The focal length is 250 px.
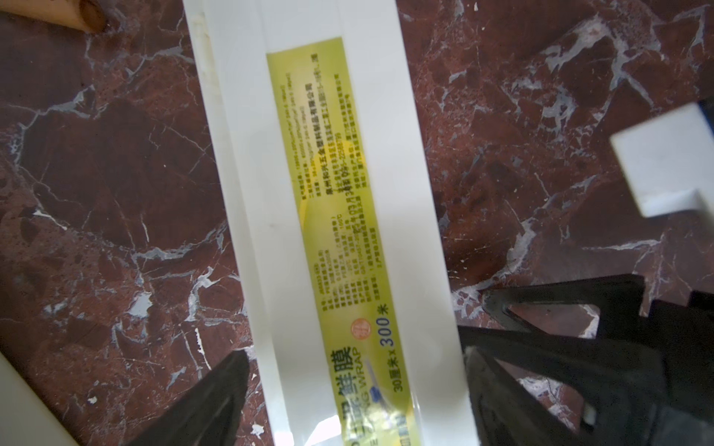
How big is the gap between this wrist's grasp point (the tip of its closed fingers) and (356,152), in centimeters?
7.6

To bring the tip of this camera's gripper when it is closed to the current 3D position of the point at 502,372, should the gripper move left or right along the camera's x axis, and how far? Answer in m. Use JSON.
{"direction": "right", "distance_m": 0.046}

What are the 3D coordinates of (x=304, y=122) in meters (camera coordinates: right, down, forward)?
(-0.020, -0.036, 0.096)

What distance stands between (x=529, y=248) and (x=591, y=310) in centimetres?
6.4

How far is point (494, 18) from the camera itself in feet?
0.60

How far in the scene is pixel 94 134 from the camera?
0.19m

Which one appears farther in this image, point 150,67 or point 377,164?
point 150,67

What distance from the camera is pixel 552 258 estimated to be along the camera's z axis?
18.8 centimetres

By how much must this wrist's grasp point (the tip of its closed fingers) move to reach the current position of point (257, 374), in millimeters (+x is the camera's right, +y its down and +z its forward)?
(-75, 58, 95)

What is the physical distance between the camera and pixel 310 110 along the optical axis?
9.6 centimetres

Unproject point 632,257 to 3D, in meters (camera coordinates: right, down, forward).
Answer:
(0.207, 0.025, 0.187)

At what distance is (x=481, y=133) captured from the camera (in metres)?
0.19

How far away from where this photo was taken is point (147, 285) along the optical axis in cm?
18.9

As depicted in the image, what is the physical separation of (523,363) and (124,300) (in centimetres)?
25.9

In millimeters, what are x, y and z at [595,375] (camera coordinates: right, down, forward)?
(79, 47, 82)

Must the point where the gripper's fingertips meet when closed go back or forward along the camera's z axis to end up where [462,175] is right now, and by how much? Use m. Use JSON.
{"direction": "forward", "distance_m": 0.091}

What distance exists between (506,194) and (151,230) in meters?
0.27

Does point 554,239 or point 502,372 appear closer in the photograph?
point 502,372

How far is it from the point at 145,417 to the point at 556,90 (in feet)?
1.27

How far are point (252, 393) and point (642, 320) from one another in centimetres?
24.4

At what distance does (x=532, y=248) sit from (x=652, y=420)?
12.9 cm

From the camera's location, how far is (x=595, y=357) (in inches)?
3.40

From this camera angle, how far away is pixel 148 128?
0.613 feet

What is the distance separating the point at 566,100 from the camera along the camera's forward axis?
18.5 centimetres
